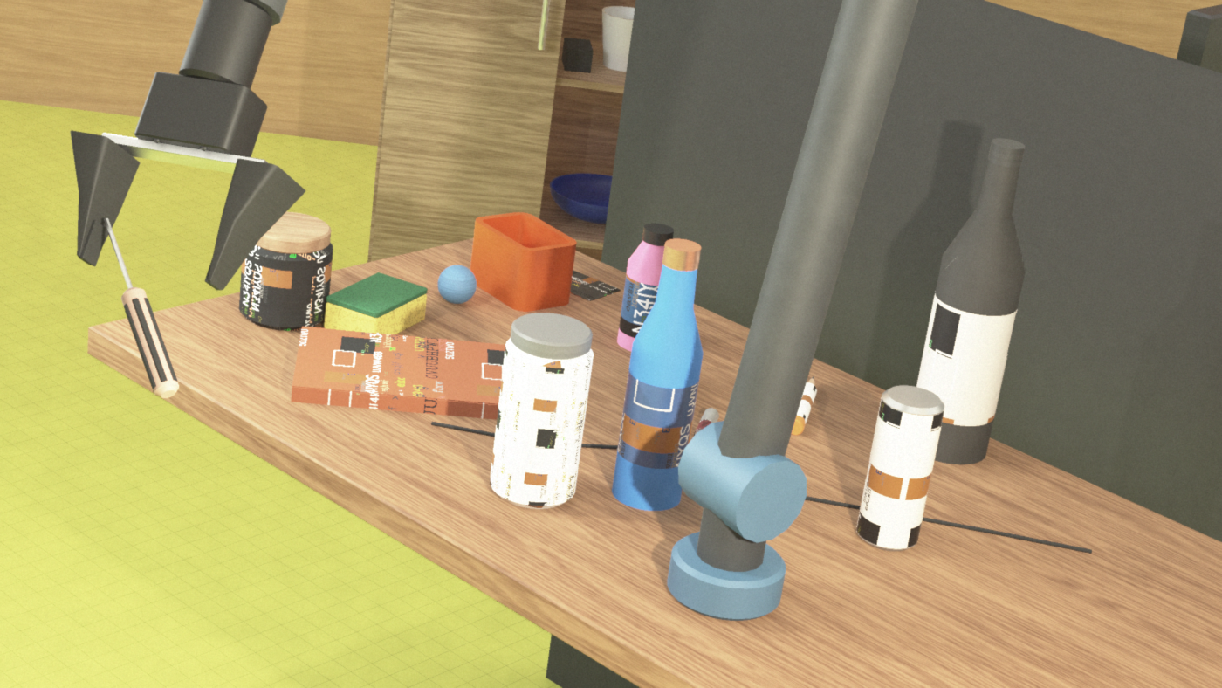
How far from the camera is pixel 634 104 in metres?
2.53

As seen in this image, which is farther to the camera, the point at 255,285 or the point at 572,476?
the point at 255,285

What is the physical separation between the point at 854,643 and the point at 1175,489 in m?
0.59

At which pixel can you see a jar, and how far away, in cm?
(541, 410), 179.3 cm

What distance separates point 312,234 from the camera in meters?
2.10

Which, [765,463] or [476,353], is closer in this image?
[765,463]

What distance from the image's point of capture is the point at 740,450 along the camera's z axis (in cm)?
166.8

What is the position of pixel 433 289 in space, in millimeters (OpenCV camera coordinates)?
(-184, -57, 2263)

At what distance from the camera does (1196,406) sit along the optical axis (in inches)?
83.05

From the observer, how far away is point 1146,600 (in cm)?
182.2

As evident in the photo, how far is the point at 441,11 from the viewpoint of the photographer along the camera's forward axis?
341.1 cm

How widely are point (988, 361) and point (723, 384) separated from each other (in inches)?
10.83

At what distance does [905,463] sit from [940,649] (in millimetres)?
176

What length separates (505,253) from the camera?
223.6cm

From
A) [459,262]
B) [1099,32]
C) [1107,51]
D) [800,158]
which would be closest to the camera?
[800,158]

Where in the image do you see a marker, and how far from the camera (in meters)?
(805, 407), 2.065 meters

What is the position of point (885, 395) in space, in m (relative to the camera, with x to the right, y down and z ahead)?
(0.228, 0.042, 1.814)

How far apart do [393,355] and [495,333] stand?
15.4 centimetres

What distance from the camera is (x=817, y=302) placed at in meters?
1.63
